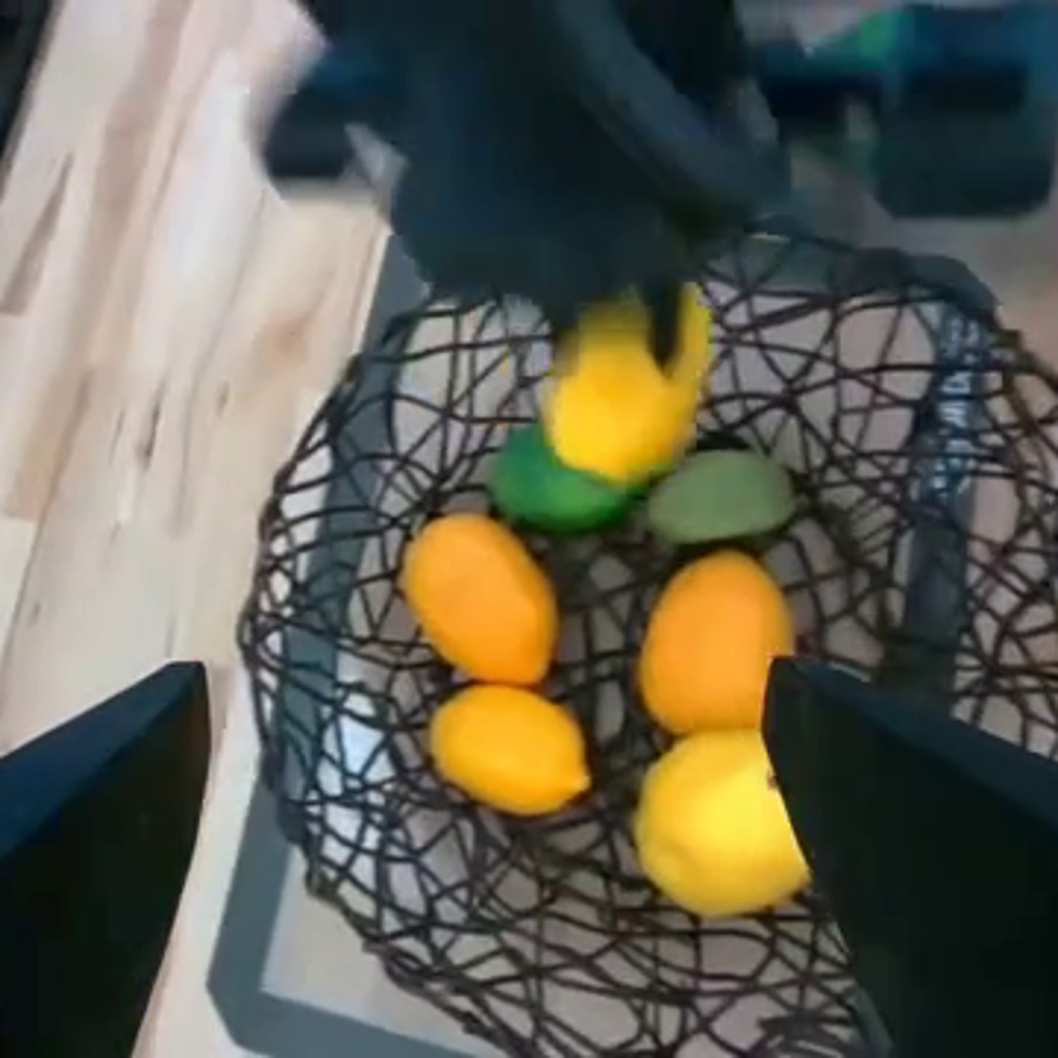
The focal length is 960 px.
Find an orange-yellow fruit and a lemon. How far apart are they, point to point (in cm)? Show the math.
Orange-yellow fruit: pixel (480, 592), depth ≈ 39.5 cm
Lemon: pixel (715, 836), depth ≈ 33.9 cm
Difference across the image ≈ 11.6 cm
Depth difference = 39.5 - 33.9 = 5.6 cm
Total distance = √(difference across the image² + depth difference²) = √(11.6² + 5.6²) = 12.9 cm
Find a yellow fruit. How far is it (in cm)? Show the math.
Position in the image: (504, 736)
Edge pixels: (436, 712), (586, 787)
Span in the image = √((586 - 436)² + (787 - 712)²) = 168 px
Actual span ≈ 6.8 cm
Depth = focal length × actual span / span in the image = 960 × 6.8 / 168 = 38.9 cm
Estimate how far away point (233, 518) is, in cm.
49.1
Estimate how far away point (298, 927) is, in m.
0.437
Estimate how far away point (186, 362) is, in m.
0.519
